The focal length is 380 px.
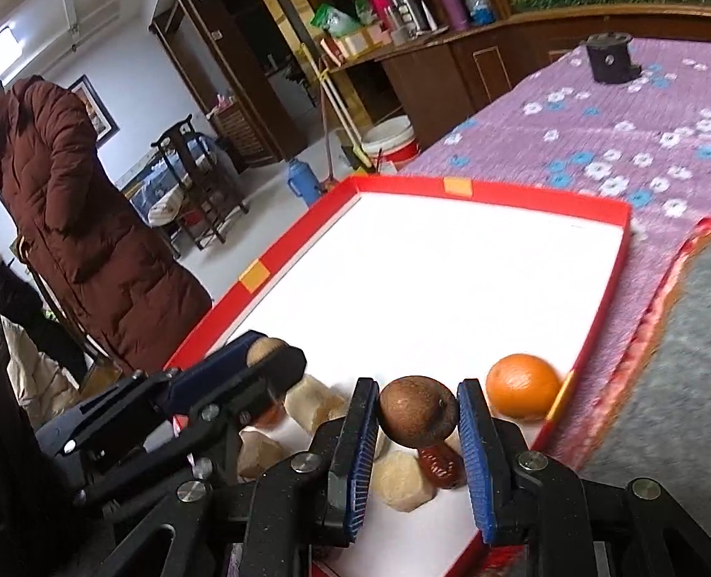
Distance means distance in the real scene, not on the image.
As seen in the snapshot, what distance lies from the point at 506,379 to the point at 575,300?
2.95 inches

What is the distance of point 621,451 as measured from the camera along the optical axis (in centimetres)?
12.0

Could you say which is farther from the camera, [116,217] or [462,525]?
[116,217]

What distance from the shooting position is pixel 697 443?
10.1 cm

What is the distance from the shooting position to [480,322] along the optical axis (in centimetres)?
20.8

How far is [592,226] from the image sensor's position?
0.21m

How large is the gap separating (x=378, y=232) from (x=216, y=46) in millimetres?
3803

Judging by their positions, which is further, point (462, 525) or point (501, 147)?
point (501, 147)

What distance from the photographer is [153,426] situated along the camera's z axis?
0.15 m

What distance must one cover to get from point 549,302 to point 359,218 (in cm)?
20.3

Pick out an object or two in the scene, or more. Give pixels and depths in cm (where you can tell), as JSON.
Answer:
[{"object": "smooth brown round fruit", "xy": [418, 411], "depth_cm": 10.6}, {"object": "brown coat", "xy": [76, 237]}]

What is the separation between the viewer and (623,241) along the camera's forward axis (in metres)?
0.17

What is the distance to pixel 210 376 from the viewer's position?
159 millimetres

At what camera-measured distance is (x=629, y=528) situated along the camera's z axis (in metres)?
0.05

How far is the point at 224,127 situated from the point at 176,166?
1.51 metres

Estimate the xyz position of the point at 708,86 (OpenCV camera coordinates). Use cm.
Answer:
(40.9, -25.3, 26.0)

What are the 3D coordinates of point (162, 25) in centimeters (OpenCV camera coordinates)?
(-258.2, -322.1, 350.3)

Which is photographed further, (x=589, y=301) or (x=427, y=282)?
(x=427, y=282)
